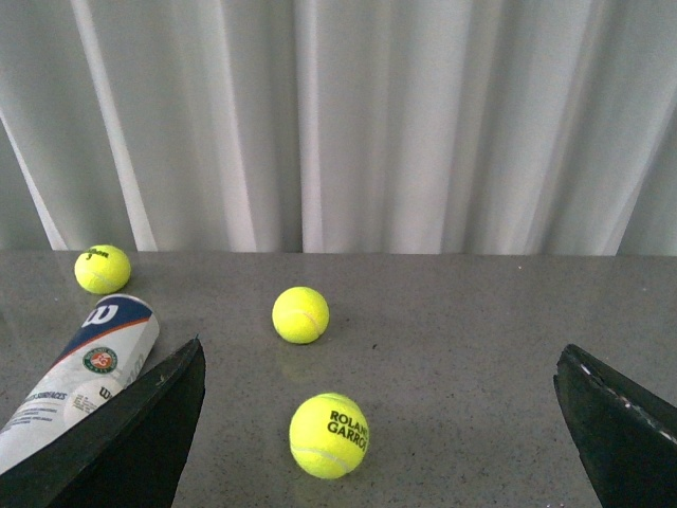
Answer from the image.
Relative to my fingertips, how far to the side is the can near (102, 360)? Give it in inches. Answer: left: 9.2
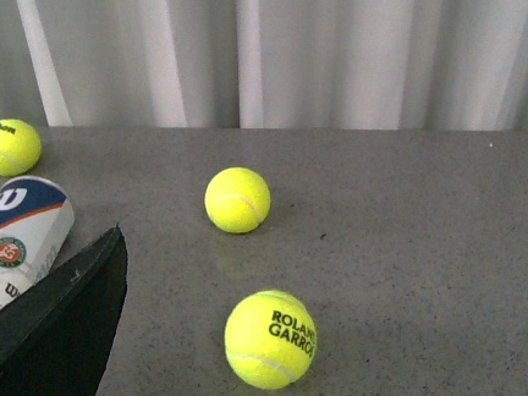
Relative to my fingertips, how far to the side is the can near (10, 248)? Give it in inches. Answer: left: 9.2
